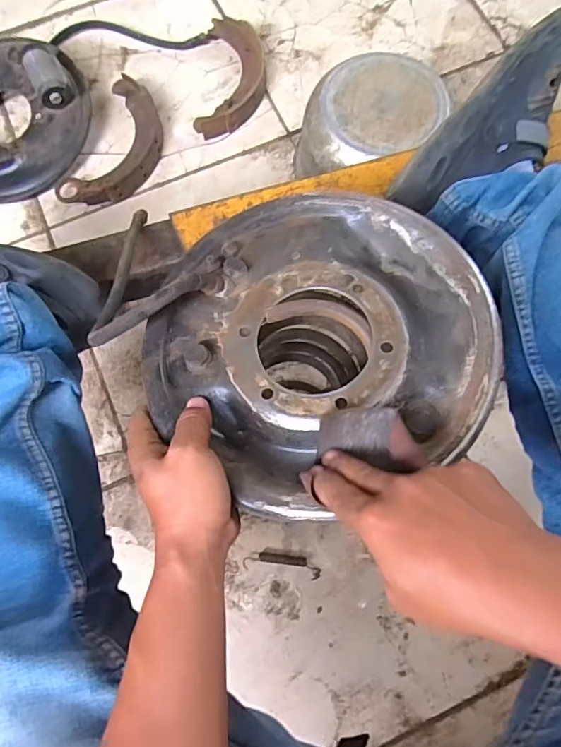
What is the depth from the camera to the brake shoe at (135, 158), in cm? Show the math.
Opposite edges: (133, 78), (63, 203)
Physical size across the line of sight: about 22.0 cm
Size in the image = sqrt((133 - 63)^2 + (203 - 78)^2) = 143 px
Focal length: about 510 px
Depth = focal length * physical size / size in the image = 510 * 22.0 / 143 = 78.5 cm
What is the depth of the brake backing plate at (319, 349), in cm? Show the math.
Opposite edges: (141, 358), (504, 358)
Physical size across the line of sight: about 28.1 cm
Size in the image = 504 - 141 = 363 px
Depth = focal length * physical size / size in the image = 510 * 28.1 / 363 = 39.5 cm
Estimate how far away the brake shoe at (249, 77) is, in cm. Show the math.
Opposite edges: (233, 18), (211, 139)
Physical size across the line of sight: about 19.7 cm
Size in the image = sqrt((233 - 211)^2 + (139 - 18)^2) = 123 px
Depth = focal length * physical size / size in the image = 510 * 19.7 / 123 = 81.7 cm
